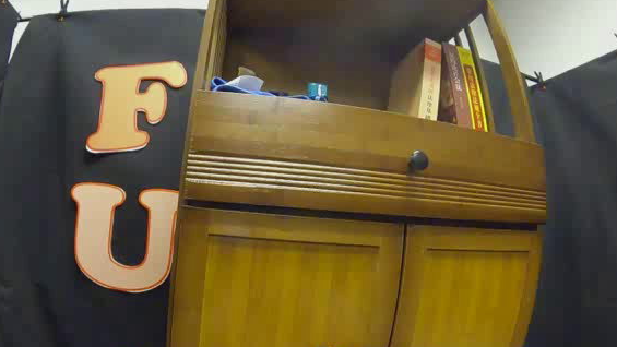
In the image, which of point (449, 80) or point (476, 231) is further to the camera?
point (449, 80)

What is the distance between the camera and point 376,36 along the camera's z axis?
0.92 metres

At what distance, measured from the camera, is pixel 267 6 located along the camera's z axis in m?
0.82

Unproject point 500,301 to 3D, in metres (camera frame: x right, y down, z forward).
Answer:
(0.321, 0.217, 0.466)

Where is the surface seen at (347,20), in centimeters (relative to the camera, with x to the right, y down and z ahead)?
(12.6, -46.7, 86.3)

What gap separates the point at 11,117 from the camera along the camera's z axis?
0.72 meters

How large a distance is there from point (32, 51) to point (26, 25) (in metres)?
0.22

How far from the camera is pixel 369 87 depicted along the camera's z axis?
0.97 m

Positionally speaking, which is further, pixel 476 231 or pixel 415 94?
pixel 415 94

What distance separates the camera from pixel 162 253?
809mm

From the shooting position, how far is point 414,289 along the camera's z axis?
16.98 inches

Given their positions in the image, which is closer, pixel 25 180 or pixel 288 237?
pixel 288 237

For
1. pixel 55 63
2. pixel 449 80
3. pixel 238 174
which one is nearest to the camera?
pixel 238 174

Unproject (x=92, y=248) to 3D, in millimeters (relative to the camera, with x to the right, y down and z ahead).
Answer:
(-568, 225, 779)

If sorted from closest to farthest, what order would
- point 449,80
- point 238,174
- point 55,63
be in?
point 238,174, point 449,80, point 55,63

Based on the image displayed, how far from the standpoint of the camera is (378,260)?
425 mm

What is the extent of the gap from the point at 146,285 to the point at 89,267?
17.4 cm

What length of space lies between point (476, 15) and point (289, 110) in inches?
27.26

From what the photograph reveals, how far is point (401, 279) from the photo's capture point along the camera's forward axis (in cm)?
43.1

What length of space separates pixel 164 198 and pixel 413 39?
2.808ft

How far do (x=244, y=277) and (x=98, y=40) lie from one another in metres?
1.09

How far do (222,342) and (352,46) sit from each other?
3.052 ft

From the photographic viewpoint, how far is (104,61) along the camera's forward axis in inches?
36.83
